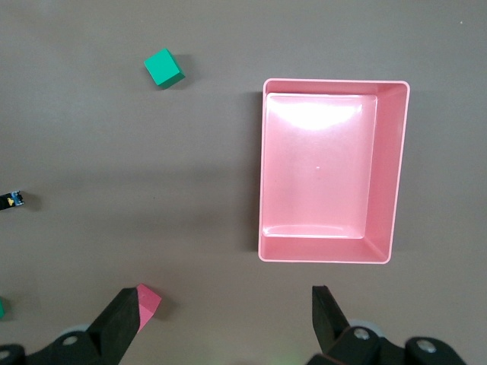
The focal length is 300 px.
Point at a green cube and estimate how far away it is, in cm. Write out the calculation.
Position in the image: (163, 68)
Edge pixels: (152, 76), (176, 62)
Apparent span = √((176 - 152)² + (76 - 62)²) = 28 px
True span ≈ 5.1 cm
Distance from the camera = focal length · true span / apparent span = 300 · 5.1 / 28 = 54.6 cm
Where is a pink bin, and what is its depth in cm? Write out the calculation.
Position in the image: (333, 132)
Edge pixels: (331, 261), (336, 80)
Apparent span = √((336 - 331)² + (261 - 80)²) = 181 px
True span ≈ 32.0 cm
Distance from the camera = focal length · true span / apparent span = 300 · 32.0 / 181 = 53.0 cm
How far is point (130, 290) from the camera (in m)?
0.14
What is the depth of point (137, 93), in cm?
58.3
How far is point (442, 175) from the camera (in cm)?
59.9
